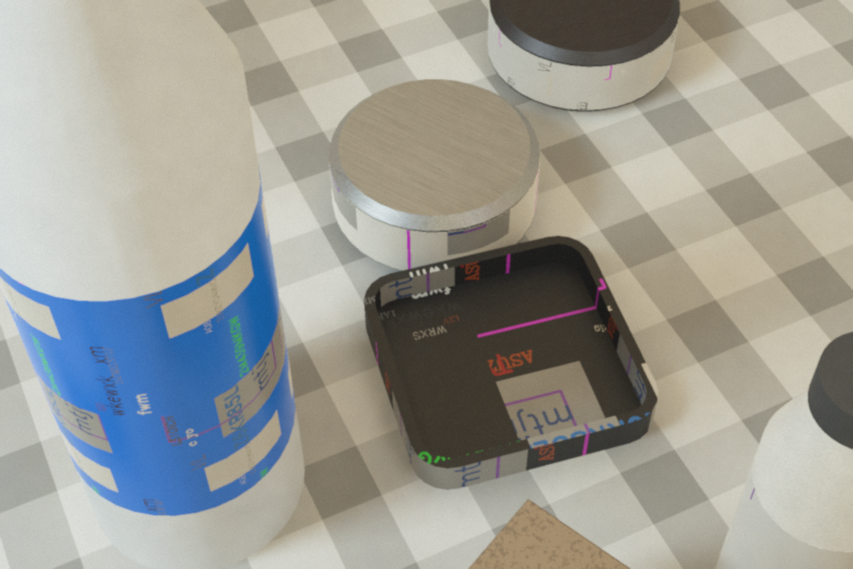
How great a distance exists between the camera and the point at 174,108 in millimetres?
303

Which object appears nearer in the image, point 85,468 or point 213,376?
point 213,376

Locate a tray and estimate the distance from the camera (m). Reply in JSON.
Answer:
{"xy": [507, 362], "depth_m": 0.497}

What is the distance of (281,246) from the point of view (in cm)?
53.9

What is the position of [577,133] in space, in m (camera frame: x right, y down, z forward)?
(0.067, -0.066, 0.578)

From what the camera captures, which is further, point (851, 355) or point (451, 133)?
point (451, 133)

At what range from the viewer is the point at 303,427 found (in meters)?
0.48

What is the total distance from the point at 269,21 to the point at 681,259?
0.762 ft

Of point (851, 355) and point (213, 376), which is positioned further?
point (213, 376)

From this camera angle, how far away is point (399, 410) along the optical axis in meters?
0.47

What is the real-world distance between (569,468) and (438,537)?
5.5 centimetres

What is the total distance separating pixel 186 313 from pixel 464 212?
0.592 ft

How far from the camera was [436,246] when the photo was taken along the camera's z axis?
50.9cm

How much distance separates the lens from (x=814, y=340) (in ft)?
1.66

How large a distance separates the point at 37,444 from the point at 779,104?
13.72 inches

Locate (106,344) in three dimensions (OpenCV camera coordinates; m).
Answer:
(-0.084, 0.016, 0.345)

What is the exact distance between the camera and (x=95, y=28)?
28.6 centimetres

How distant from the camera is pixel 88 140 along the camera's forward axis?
0.970 ft
